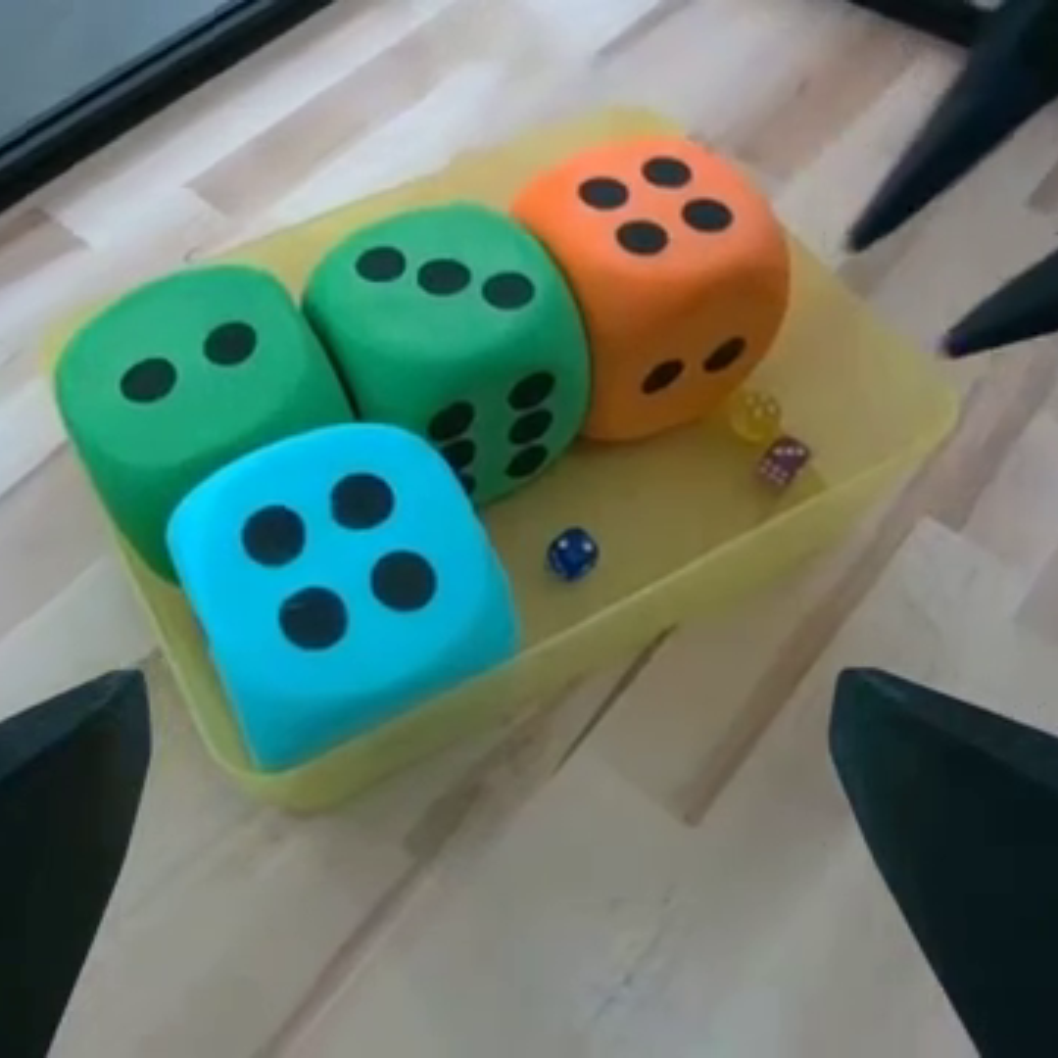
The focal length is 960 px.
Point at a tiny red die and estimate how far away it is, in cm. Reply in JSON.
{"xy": [786, 456], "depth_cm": 35.2}
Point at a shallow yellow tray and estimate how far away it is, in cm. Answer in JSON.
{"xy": [609, 495], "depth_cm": 35.7}
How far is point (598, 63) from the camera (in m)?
0.492
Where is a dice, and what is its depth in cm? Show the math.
Location: (648, 216)
Edge pixels: (622, 142), (709, 410)
Size in pixels = √((709 − 622)² + (410 − 142)²) = 282 px
Physical size ≈ 10.1 cm
Distance = focal length × physical size ÷ size in pixels = 960 × 10.1 ÷ 282 = 34.4 cm
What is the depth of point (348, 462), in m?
0.260
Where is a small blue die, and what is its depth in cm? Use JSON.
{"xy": [574, 548], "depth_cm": 33.2}
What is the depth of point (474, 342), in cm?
29.2
